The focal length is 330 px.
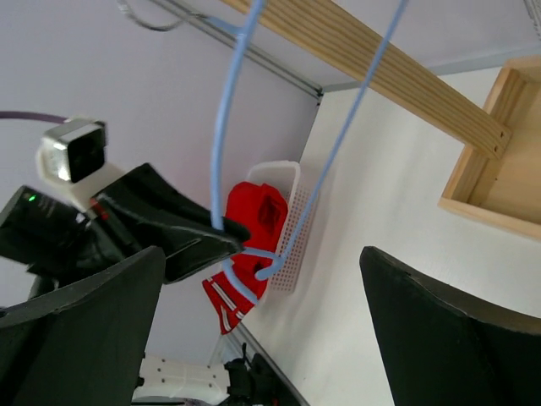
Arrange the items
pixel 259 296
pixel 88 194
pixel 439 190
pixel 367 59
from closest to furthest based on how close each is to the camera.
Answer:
pixel 88 194, pixel 367 59, pixel 439 190, pixel 259 296

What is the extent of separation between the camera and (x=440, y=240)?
538mm

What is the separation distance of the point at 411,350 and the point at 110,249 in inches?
10.26

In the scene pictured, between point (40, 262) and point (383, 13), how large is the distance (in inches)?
24.26

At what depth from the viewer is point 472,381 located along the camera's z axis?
0.07 meters

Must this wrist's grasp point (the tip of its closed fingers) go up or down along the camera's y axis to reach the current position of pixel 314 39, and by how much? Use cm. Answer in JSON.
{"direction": "up", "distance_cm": 17.5}

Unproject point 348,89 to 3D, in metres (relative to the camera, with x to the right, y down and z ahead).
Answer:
(0.202, -0.302, 0.854)

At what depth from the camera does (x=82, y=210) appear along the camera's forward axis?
0.899 feet

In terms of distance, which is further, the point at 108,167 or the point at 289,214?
the point at 289,214

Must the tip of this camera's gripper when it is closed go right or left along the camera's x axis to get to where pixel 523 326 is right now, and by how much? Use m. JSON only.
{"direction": "right", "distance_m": 0.052}

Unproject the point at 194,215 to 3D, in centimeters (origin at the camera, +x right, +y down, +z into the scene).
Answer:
(-6.6, 0.8, 28.8)

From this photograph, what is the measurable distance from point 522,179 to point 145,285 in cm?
52.8

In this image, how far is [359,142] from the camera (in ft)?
2.50

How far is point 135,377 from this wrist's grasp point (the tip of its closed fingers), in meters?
0.07

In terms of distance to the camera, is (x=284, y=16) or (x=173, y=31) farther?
(x=173, y=31)

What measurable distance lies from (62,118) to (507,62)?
84.1 centimetres

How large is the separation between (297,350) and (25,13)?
900 mm

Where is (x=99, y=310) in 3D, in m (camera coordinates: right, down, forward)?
(-0.047, 0.029, 0.091)

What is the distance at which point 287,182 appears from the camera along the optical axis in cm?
81.2

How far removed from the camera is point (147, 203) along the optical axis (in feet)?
0.92

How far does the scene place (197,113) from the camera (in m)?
0.86

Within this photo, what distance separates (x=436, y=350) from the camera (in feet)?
0.28

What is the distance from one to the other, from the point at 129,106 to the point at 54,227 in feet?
1.81

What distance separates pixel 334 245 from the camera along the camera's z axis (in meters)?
0.74

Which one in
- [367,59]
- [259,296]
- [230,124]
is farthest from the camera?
[230,124]

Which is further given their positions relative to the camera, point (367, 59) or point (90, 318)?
point (367, 59)

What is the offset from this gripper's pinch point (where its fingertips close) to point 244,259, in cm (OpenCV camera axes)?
(-6.0, 11.1, 66.8)
